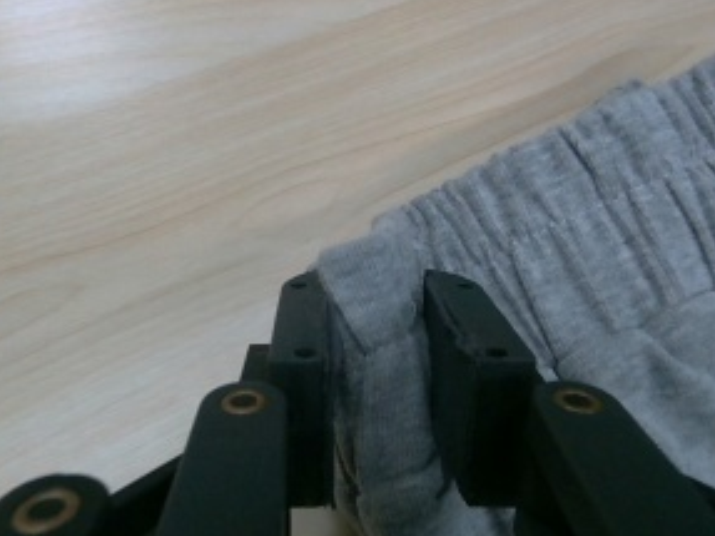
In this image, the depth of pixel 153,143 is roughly 14.3 cm.
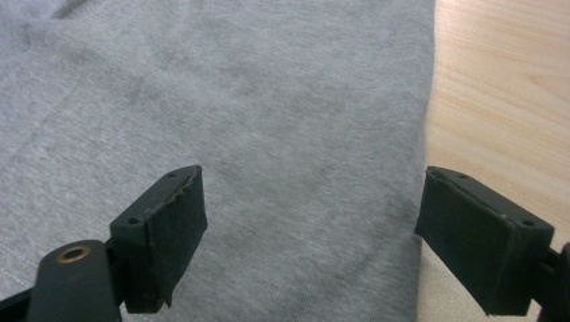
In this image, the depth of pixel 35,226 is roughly 12.6 cm.
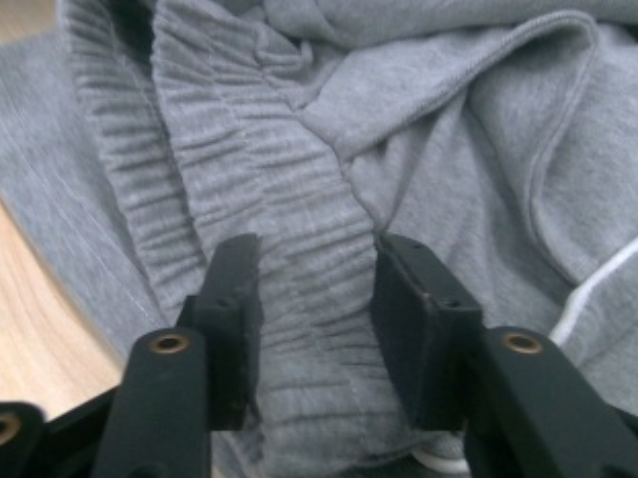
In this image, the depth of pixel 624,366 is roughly 10.3 cm.
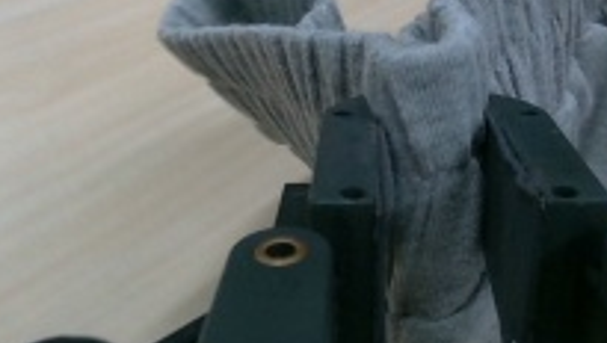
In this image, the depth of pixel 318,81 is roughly 15.1 cm.
